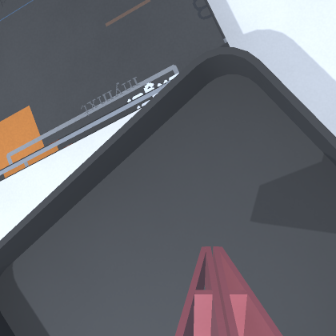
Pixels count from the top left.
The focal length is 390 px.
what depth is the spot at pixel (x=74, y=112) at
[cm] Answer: 14.3 centimetres
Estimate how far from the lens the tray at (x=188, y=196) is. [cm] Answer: 13.7 centimetres
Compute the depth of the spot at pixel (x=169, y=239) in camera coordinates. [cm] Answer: 13.7 centimetres
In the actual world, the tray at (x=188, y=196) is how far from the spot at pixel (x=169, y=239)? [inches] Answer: 0.7 inches
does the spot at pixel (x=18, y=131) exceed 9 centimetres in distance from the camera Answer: yes
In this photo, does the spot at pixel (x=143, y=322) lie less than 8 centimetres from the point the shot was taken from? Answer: no
